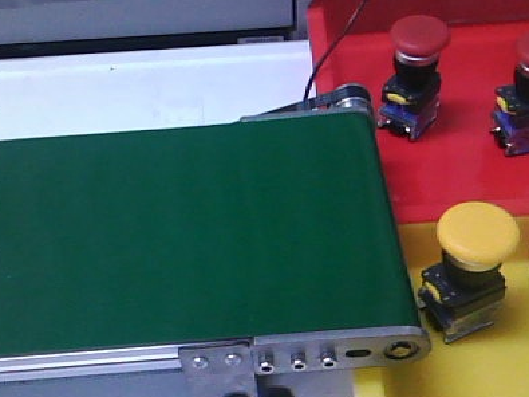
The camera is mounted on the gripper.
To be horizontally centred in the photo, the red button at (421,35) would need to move left.
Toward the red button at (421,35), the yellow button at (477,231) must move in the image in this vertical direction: up.
